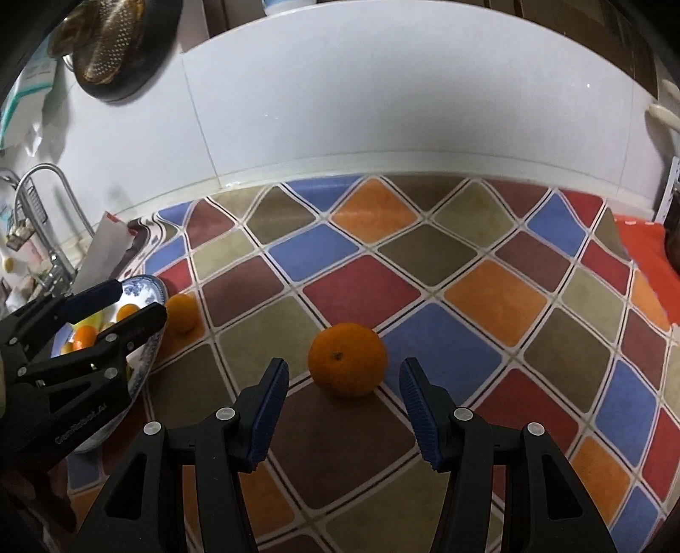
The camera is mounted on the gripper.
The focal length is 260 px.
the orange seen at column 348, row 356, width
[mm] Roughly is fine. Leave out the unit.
40
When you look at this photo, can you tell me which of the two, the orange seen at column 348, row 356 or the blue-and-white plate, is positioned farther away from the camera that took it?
blue-and-white plate
